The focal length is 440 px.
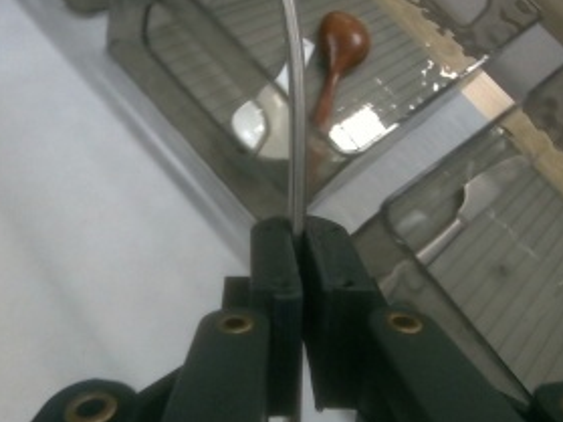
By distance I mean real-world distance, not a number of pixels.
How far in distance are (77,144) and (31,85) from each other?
4.2 cm

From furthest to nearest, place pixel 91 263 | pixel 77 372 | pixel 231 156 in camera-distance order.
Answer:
1. pixel 231 156
2. pixel 91 263
3. pixel 77 372

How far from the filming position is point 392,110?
32.6 cm

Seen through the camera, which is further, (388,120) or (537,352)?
(388,120)

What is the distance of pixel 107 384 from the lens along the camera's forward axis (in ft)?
0.189

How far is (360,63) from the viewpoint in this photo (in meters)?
0.331

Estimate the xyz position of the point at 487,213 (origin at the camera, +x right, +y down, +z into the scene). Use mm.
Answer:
(141, 2, 310)

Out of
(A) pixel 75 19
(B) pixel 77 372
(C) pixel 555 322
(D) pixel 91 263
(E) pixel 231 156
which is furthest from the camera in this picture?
(C) pixel 555 322

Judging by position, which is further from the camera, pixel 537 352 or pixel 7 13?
pixel 537 352

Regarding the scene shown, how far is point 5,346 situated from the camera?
161mm

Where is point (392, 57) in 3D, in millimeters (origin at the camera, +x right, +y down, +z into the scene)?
(88, -122, 357)

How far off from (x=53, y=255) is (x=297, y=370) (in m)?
0.149

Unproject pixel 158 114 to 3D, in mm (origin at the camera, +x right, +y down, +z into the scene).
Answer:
(-69, -54, 242)

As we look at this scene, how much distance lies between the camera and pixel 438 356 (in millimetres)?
63

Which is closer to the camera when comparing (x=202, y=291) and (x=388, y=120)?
(x=202, y=291)

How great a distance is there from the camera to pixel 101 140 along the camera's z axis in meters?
0.221

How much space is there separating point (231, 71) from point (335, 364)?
14.5cm

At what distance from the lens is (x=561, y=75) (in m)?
0.327

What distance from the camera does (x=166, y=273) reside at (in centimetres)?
20.1

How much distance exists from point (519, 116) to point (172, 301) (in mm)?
313

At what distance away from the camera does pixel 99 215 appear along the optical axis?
202 mm

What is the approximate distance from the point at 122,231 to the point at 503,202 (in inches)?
10.37

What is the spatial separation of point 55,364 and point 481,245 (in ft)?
0.837
